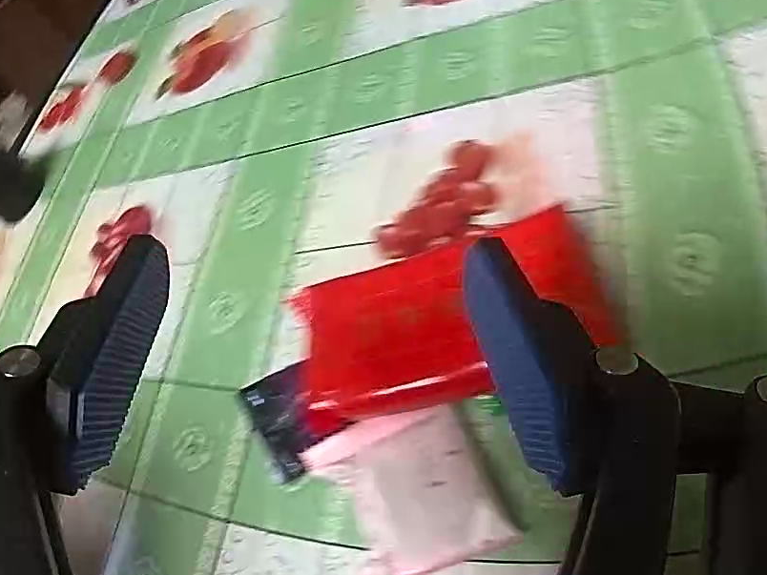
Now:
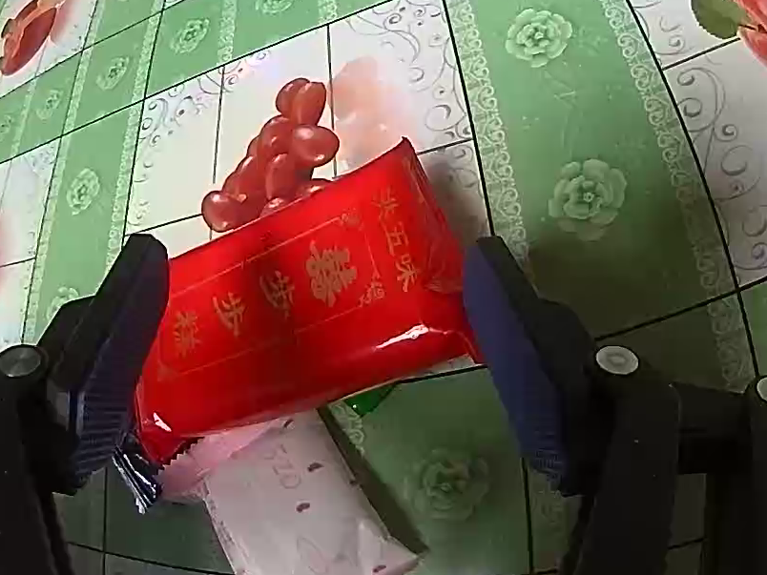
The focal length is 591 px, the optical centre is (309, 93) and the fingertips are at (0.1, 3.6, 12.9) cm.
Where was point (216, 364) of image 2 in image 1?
[375, 364]
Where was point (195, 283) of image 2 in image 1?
[362, 298]
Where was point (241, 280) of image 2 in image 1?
[404, 299]
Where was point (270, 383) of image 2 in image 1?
[416, 383]
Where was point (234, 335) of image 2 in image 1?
[393, 341]
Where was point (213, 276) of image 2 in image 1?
[379, 293]
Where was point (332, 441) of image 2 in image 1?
[464, 435]
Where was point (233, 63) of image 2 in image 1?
[409, 118]
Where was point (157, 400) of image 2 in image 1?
[323, 389]
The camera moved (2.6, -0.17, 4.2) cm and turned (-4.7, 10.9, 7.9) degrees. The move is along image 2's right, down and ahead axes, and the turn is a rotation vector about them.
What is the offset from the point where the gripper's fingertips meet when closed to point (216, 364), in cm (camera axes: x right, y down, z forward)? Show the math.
Same point in image 1: (375, 364)
Lens distortion: too large to triangulate
Estimated depth ≈ 13.6 cm
Right of the camera ≈ -2.4 cm
Down from the camera ≈ 6.8 cm
From the fingertips = (right, down, depth) − fingertips = (-2.4, 6.8, 13.6) − (0.1, 3.6, 12.9) = (-2.5, 3.2, 0.7) cm
Between the fingers? no
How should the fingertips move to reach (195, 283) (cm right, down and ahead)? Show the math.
Same point in image 1: (362, 298)
Lens distortion: too large to triangulate
Estimated depth ≈ 15.4 cm
Right of the camera ≈ -3.2 cm
Down from the camera ≈ 5.2 cm
From the fingertips = (right, down, depth) − fingertips = (-3.2, 5.2, 15.4) − (0.1, 3.6, 12.9) = (-3.3, 1.6, 2.5) cm
Between the fingers? no
